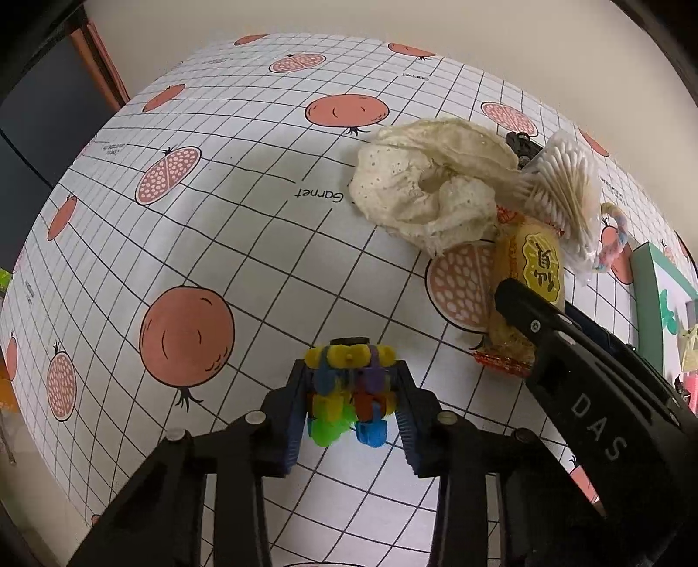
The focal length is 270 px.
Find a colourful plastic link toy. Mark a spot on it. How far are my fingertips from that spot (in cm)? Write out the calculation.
Where the fingertips would meet: at (347, 369), depth ≈ 13.1 cm
Colourful plastic link toy: at (352, 392), depth ≈ 9.6 cm
Ahead = object depth − fingertip depth = 9.6 − 13.1 = -3.5 cm
Right of the fingertips ≈ 0.2 cm
Down from the fingertips ≈ 0.0 cm
Distance = √(ahead² + right² + down²) = √((-3.5)² + 0.2² + 0.0²) = 3.5 cm
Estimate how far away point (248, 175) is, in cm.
16.8
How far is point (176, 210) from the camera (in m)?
0.161
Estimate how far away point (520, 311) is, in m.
0.103
